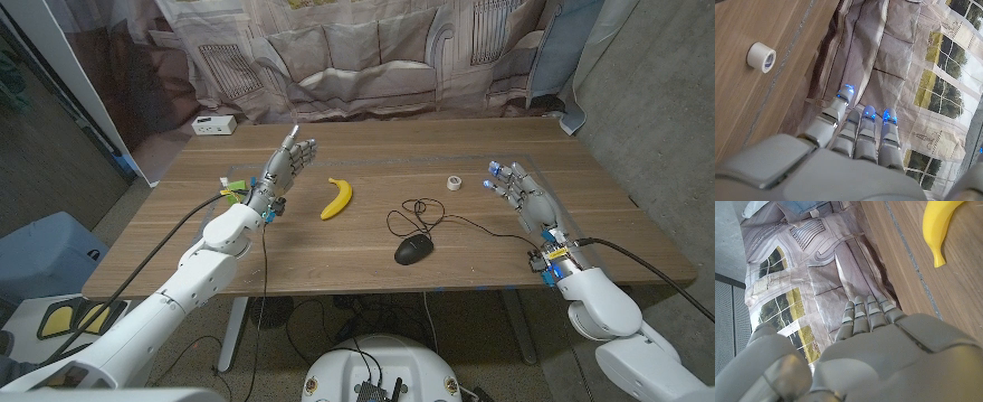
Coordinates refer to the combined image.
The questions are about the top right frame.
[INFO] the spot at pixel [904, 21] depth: 31.9 in
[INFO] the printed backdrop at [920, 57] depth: 29.5 in
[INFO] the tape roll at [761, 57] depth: 13.1 in
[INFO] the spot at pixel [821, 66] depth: 29.1 in
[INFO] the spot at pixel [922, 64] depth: 28.9 in
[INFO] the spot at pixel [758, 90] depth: 16.7 in
